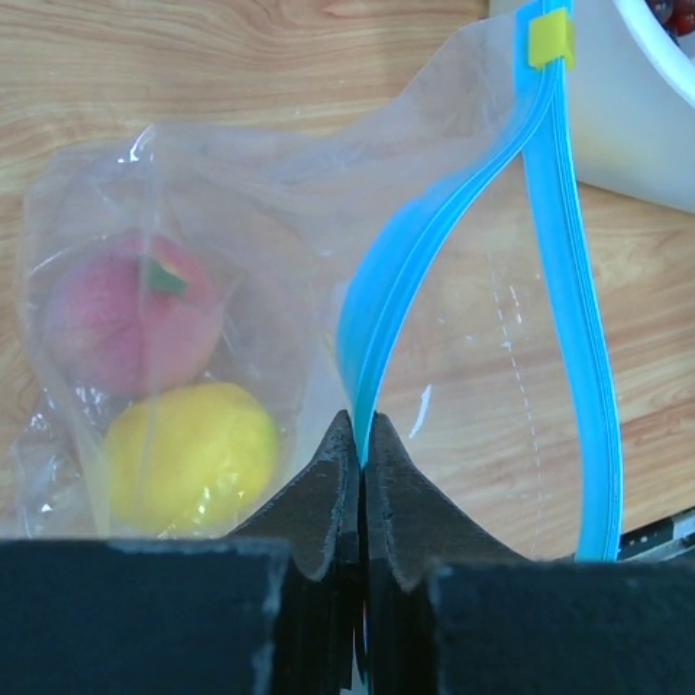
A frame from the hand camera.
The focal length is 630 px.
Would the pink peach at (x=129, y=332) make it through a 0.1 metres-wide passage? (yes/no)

Yes.

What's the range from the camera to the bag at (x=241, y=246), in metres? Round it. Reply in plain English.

From where the picture was taken, the bag at (x=241, y=246) is about 0.34 metres away.

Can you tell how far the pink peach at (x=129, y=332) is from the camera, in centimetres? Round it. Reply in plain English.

The z-distance from the camera to the pink peach at (x=129, y=332) is 31 centimetres.

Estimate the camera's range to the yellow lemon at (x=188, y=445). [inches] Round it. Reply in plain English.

From the viewpoint of this photo, the yellow lemon at (x=188, y=445) is 12 inches away.

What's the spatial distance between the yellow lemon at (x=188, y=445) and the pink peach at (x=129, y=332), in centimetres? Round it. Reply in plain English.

The 3D distance between the yellow lemon at (x=188, y=445) and the pink peach at (x=129, y=332) comes to 6 centimetres.

